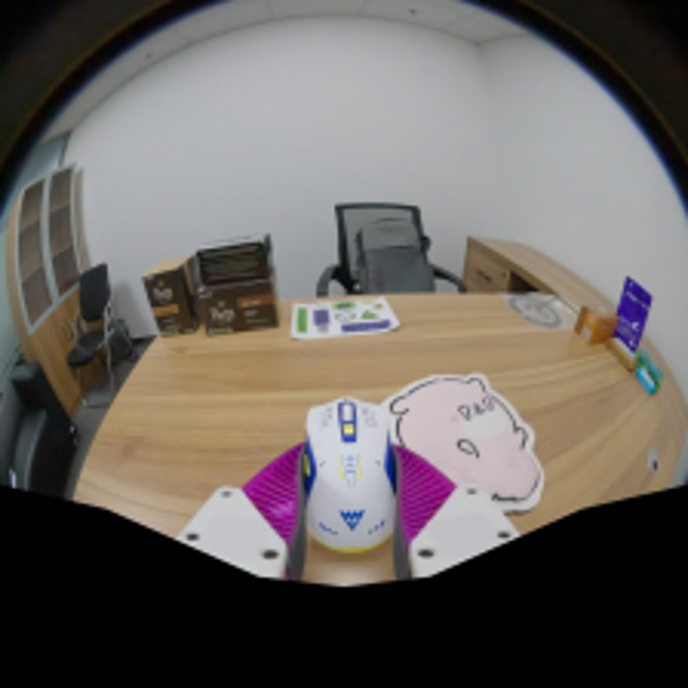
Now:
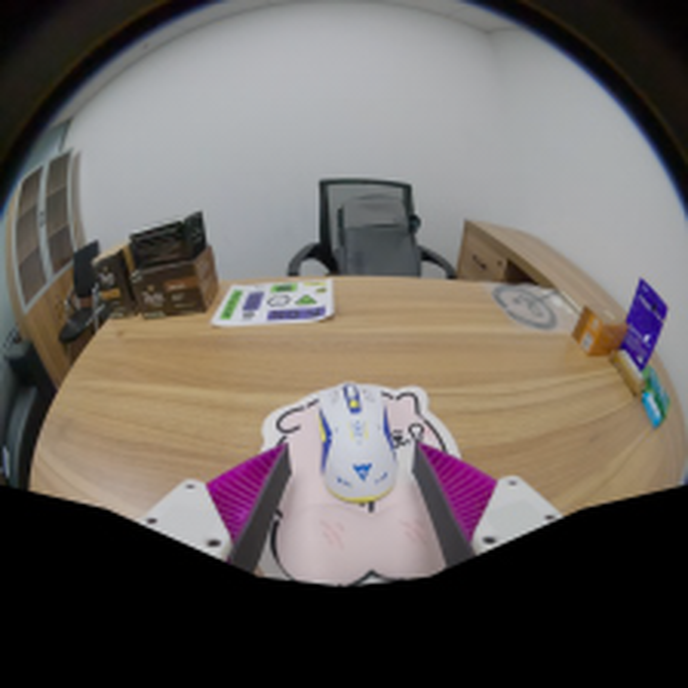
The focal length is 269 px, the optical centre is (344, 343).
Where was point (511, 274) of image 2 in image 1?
[514, 284]
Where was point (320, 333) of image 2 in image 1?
[392, 341]
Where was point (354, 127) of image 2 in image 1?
[361, 151]
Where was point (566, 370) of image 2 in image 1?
[574, 356]
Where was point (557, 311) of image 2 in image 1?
[560, 312]
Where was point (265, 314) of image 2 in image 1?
[339, 328]
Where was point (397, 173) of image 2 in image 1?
[402, 195]
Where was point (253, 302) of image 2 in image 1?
[322, 318]
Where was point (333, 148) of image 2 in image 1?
[342, 173]
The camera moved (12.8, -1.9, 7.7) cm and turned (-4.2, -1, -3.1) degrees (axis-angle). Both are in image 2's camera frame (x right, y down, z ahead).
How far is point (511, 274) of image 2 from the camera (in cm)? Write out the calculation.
Match in image 1: (514, 284)
Lens distortion: too large to triangulate
Estimated depth ≈ 87.8 cm
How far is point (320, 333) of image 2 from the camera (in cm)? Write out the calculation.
Match in image 1: (392, 341)
Lens distortion: small
Corrected for the turn = (392, 341) rotated by (4.2, 1, 3.1) degrees = (398, 324)
Disparity in x = 398 − 320 = 78 px
Pixels from centre = 398 − 344 = 54 px
Depth = (focal length × move right − pixels from centre × move ahead) ÷ disparity = (269 × 12.8 − 54 × 7.7) ÷ 78 = (3443.2 − 415.8) ÷ 78 = 3027.4 ÷ 78 = 38.8 cm
